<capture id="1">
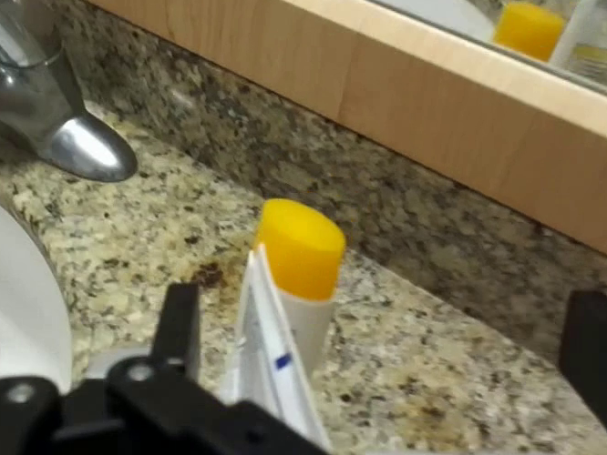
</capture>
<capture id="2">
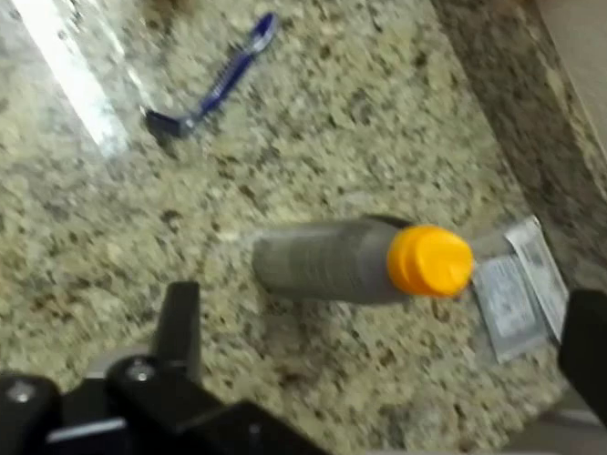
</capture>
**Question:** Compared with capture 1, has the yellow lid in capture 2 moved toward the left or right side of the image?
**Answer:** right

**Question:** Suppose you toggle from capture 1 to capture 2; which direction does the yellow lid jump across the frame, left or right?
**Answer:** right

